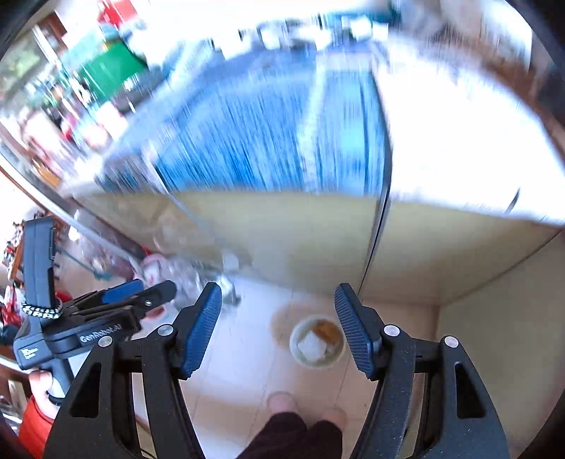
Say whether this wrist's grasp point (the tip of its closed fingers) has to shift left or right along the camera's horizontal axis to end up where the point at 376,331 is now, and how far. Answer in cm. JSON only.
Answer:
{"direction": "right", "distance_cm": 3.8}

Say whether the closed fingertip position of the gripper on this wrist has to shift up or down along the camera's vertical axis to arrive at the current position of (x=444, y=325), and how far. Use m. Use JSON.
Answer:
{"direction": "down", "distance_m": 0.256}

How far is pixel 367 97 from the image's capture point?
0.597 ft

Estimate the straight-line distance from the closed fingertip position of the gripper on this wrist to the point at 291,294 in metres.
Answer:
0.76

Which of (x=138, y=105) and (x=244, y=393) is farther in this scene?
(x=244, y=393)

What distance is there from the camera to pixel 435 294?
1.487 ft

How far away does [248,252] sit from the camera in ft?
1.63

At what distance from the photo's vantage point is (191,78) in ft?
1.37

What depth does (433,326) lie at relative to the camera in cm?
59.1

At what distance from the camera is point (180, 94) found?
36.8 cm

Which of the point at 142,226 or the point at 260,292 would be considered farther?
the point at 260,292

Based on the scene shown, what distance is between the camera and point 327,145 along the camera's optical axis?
16.4 centimetres

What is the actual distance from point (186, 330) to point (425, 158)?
0.613 ft

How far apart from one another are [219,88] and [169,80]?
332mm

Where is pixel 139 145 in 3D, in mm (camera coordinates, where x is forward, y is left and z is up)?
(300, 236, 152)

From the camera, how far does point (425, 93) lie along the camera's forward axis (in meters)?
0.17

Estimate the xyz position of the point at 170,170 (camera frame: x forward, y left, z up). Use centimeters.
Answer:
(22.0, 12.0, 7.2)

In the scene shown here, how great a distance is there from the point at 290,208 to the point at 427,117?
0.19 meters

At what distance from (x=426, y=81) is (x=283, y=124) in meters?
0.20

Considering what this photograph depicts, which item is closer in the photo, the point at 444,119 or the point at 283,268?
the point at 444,119

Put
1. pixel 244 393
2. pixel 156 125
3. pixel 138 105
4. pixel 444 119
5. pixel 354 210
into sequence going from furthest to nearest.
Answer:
pixel 244 393, pixel 138 105, pixel 156 125, pixel 354 210, pixel 444 119

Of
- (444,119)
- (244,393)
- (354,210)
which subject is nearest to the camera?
(444,119)

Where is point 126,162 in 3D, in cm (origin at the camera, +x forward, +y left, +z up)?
(28.9, 25.2, 12.0)

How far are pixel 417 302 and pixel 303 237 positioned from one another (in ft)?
1.83

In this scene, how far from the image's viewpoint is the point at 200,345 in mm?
79

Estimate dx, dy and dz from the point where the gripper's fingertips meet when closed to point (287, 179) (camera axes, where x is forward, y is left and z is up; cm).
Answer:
(3.8, -0.8, 7.9)

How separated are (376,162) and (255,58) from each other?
398mm
